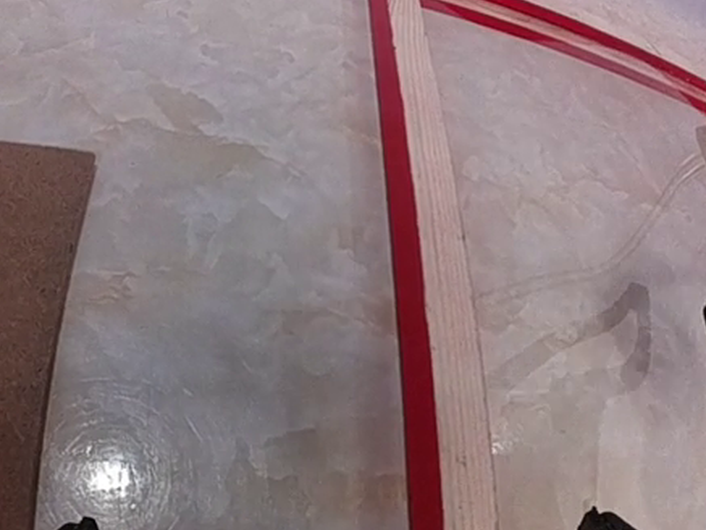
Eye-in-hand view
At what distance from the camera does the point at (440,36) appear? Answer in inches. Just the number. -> 9.8
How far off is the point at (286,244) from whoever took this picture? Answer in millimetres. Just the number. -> 171
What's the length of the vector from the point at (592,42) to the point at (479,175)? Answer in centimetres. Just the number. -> 14.2
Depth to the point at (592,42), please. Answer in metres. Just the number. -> 0.282
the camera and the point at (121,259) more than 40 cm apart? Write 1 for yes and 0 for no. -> 0
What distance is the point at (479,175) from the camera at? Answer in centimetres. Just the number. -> 21.2
